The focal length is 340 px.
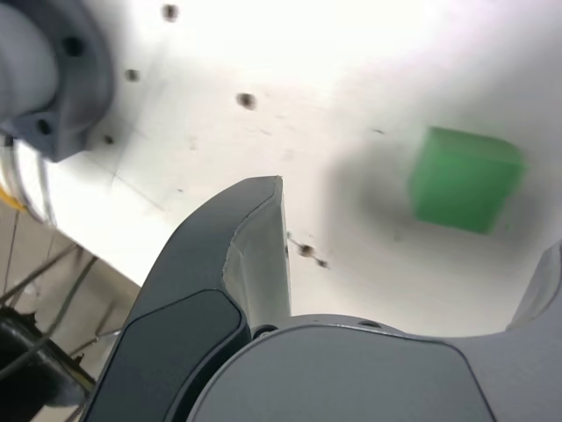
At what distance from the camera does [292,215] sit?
25.1 cm

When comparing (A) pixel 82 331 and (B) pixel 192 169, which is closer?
(B) pixel 192 169

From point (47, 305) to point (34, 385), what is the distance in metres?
0.699

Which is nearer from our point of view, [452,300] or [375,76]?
[375,76]

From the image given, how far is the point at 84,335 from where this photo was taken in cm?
200.2

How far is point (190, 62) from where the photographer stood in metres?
0.215

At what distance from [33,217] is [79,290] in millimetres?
1731

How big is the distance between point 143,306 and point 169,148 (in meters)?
0.196

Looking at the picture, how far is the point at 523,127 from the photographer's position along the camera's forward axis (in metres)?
0.183

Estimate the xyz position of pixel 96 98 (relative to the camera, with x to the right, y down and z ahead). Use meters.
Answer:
(-0.126, -0.078, 0.235)

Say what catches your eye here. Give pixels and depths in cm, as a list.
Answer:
- green cube (466, 181): 16.6 cm

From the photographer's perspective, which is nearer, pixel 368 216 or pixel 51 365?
pixel 368 216

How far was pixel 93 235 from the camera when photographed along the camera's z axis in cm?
32.4

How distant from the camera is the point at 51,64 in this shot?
211 mm

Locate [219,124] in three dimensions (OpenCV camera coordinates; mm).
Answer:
(-40, -59, 231)

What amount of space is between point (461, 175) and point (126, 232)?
10.66 inches

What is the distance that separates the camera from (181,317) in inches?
2.76

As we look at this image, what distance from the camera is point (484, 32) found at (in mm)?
167
